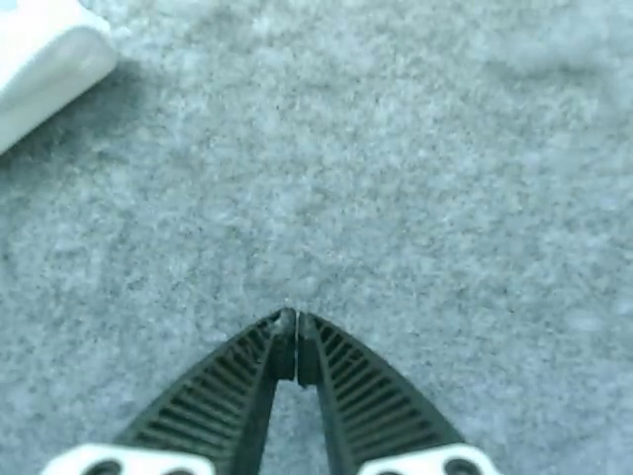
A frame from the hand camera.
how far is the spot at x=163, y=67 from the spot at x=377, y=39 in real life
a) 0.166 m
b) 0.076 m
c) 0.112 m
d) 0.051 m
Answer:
b
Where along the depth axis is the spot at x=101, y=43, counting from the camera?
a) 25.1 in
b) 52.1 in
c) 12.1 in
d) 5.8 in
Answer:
d
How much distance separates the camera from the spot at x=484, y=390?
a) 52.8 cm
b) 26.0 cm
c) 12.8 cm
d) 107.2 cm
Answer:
c
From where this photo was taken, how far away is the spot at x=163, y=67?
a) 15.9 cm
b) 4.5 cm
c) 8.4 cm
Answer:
a
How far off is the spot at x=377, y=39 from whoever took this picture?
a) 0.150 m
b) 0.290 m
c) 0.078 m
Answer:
a
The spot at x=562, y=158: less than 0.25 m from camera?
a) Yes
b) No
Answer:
a
